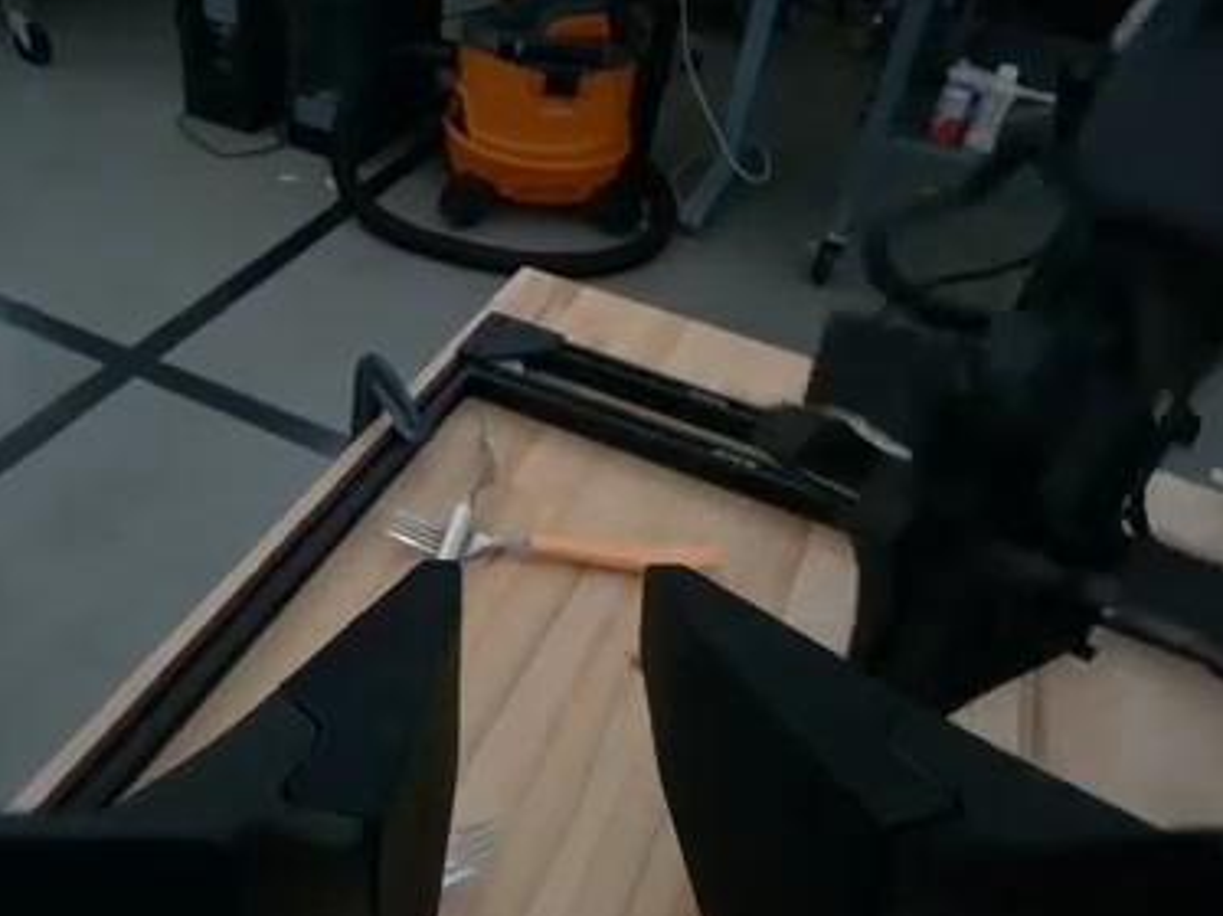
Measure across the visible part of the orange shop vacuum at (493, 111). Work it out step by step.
Real size ~ 85.2 cm
Edges: (341, 111), (658, 111)
Apparent size = 658 - 341 = 317 px
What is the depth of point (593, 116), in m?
2.64
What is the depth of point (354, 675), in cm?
7.7
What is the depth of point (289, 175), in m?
2.92
